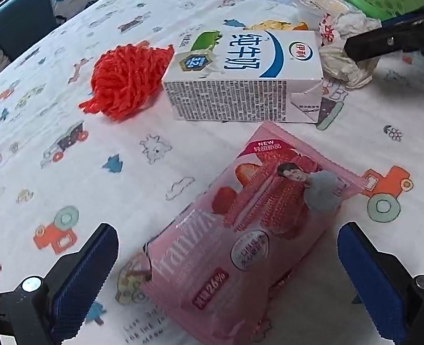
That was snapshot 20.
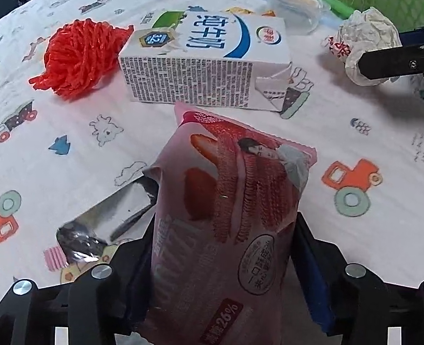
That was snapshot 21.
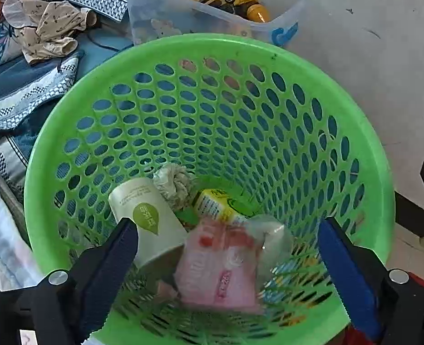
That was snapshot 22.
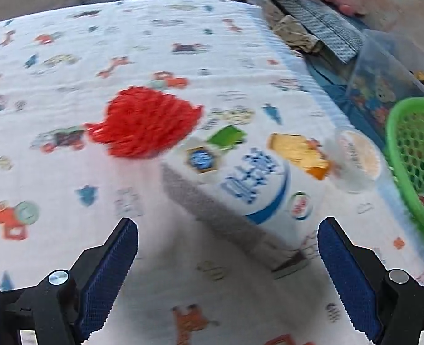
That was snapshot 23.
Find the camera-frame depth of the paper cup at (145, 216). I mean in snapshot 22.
Relative to the camera, the paper cup at (145, 216) sits at a depth of 25.1 cm.
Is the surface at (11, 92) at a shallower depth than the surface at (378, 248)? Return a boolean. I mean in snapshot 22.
false
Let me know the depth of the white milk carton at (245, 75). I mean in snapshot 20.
The white milk carton at (245, 75) has a depth from the camera of 16.6 cm.
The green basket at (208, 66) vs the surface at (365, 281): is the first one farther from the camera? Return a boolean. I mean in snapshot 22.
true
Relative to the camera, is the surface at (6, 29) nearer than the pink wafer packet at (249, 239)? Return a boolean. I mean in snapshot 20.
false
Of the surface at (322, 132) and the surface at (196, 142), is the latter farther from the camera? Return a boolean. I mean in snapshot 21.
false
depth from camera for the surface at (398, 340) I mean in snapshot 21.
The range from the camera to the surface at (398, 340) is 10.1 cm.
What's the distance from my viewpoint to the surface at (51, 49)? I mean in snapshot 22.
Relative to the camera, the surface at (51, 49) sits at a depth of 70.1 cm.
